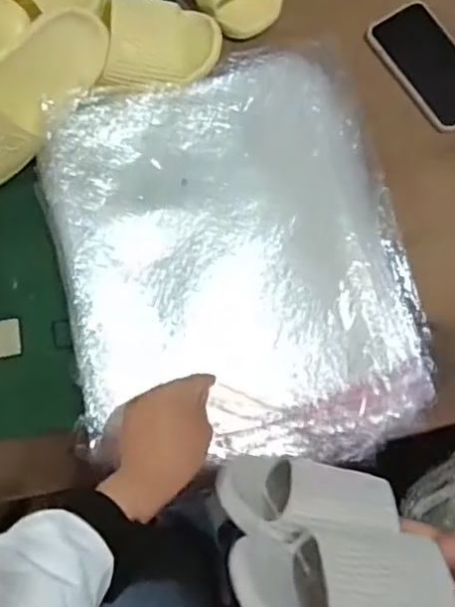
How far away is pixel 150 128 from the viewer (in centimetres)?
64.7

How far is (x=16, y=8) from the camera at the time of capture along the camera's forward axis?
2.134 ft

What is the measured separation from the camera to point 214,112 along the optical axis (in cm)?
65.8

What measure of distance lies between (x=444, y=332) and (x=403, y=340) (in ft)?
0.297

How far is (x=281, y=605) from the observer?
374 mm

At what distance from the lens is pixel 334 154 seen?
645 millimetres

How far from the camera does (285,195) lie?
2.112 ft

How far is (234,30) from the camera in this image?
2.290 feet

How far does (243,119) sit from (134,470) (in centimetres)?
39.0

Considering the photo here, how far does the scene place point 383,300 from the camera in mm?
621

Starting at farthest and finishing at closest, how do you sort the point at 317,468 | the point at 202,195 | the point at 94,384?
the point at 202,195 > the point at 94,384 > the point at 317,468

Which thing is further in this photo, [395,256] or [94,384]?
[395,256]

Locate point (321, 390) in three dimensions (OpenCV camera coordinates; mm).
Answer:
(94, 87, 612)

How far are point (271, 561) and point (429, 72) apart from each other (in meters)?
0.563

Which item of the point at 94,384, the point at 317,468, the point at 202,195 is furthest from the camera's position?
the point at 202,195

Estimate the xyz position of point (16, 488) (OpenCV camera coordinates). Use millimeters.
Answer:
(-217, 189, 634)

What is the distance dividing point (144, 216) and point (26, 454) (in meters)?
0.278

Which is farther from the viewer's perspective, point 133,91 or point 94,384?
point 133,91

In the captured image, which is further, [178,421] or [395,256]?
[395,256]

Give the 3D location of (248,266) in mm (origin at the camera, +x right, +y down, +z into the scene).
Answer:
(22, -39, 631)

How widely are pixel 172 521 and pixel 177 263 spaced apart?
262mm

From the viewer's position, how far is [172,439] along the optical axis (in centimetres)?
48.2

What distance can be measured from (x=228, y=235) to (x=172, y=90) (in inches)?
6.86
